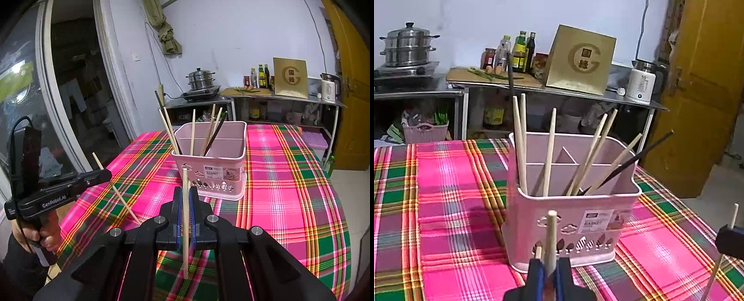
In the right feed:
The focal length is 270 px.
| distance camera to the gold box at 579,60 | 1.22m |
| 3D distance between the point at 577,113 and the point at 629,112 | 0.36m |
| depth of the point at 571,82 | 1.28m |
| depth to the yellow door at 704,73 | 1.55m |
